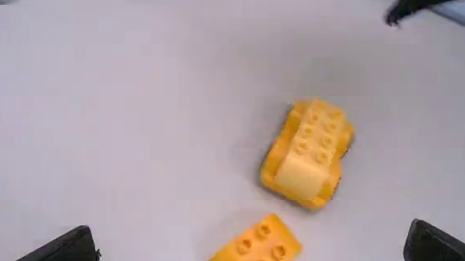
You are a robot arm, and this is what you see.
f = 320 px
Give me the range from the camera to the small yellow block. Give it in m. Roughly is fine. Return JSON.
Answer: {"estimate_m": 0.20}
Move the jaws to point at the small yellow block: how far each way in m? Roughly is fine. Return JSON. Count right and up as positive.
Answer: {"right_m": 0.00, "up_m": -0.09}
